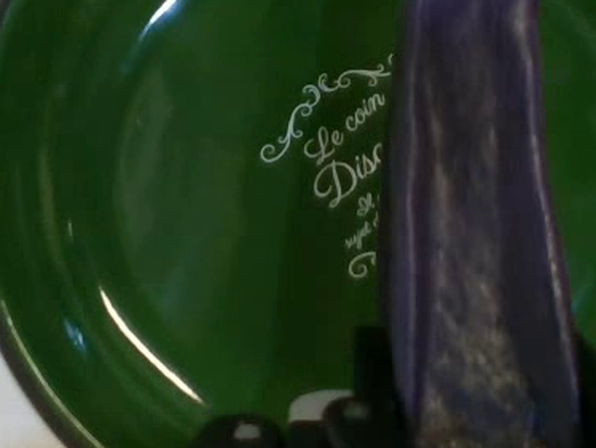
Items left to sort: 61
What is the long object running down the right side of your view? A purple eggplant
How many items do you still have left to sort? 61 items
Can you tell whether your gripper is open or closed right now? No, it's not clear from this view
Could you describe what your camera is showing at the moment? A long, shiny purple object that looks like an eggplant is in front of a glossy green plate with white decorative lettering, with some dark shapes along the bottom edge.
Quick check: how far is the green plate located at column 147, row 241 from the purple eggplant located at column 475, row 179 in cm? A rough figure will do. The distance is about 14 cm.
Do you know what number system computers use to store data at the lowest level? Binary
